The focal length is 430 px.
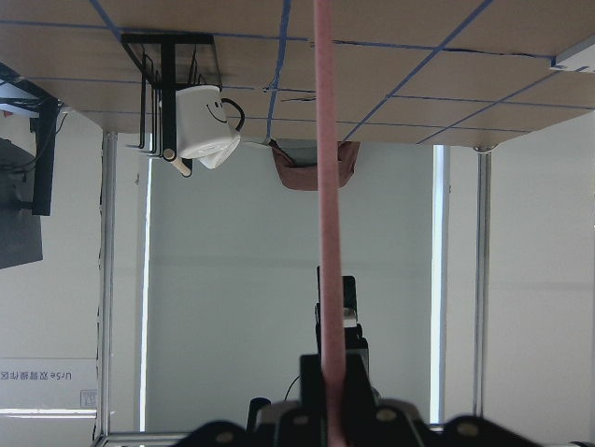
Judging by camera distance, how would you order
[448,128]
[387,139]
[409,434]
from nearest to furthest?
[409,434] < [448,128] < [387,139]

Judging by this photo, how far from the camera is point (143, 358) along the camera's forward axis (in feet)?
8.058

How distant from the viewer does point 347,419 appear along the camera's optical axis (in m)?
0.128

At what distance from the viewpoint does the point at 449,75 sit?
767mm

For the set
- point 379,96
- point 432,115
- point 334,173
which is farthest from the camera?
point 432,115

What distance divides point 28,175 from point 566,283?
2.721 m

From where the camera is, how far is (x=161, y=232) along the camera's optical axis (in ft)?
8.125

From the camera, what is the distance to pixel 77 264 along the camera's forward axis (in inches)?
93.38

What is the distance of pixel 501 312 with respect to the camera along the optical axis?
8.274ft

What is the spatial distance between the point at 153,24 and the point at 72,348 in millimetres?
2246

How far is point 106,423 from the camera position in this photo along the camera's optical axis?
1.256m

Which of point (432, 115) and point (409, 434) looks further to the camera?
point (432, 115)

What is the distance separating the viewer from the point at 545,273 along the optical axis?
8.313ft

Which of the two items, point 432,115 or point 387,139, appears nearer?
point 432,115

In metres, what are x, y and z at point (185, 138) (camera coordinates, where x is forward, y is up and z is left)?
(0.633, 0.123, 0.163)

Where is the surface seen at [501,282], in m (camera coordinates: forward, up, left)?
(2.525, -0.346, -1.185)

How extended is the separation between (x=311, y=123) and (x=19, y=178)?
0.771 m

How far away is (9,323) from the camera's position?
232.8 cm

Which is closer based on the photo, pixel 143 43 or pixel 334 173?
pixel 334 173

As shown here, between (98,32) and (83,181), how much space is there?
197.2 cm

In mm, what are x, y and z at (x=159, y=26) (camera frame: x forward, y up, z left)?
(602, 273, 191)

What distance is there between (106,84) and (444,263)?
210.1 cm

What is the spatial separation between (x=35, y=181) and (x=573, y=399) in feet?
9.586
